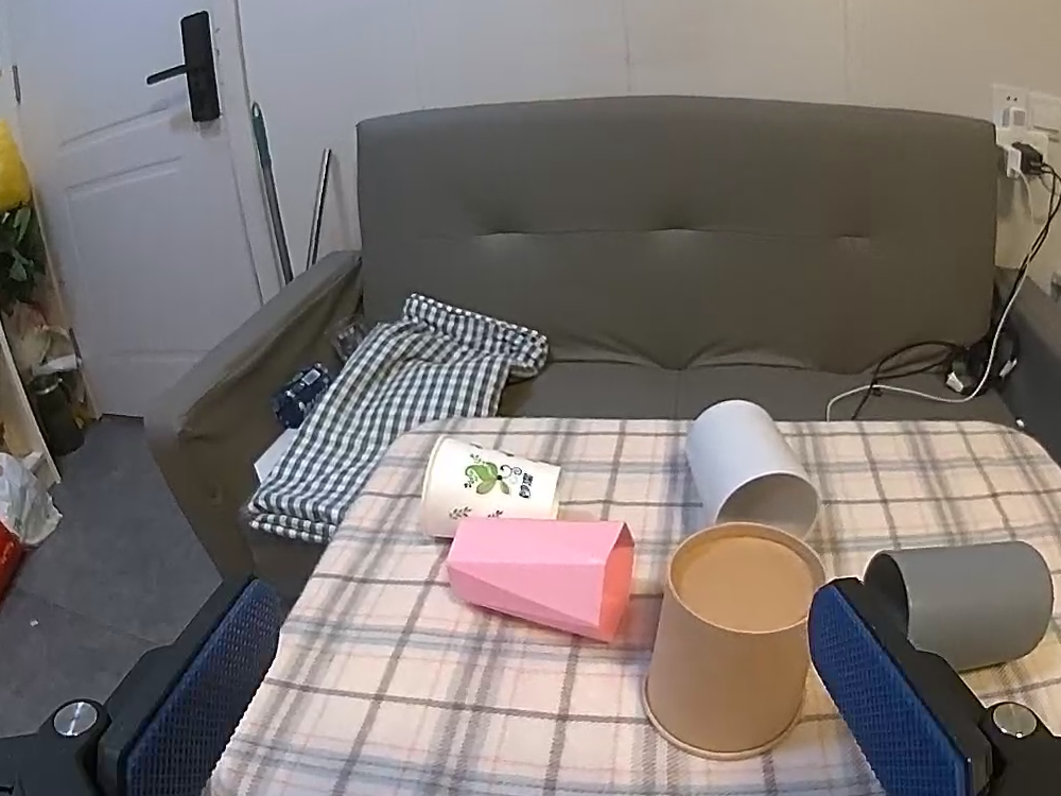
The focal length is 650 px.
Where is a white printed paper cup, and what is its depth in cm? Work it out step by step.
Position in the image: (468, 481)
Edge pixels: (423, 484), (556, 500)
Apparent size = √((556 - 423)² + (500 - 484)²) = 134 px
Physical size ≈ 8.3 cm
Depth = focal length · physical size / apparent size = 650 · 8.3 / 134 = 40.3 cm
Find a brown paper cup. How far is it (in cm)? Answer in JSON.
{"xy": [727, 668], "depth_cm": 24.8}
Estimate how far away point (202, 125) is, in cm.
123.6
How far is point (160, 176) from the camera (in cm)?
131.4
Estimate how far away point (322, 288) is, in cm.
111.1
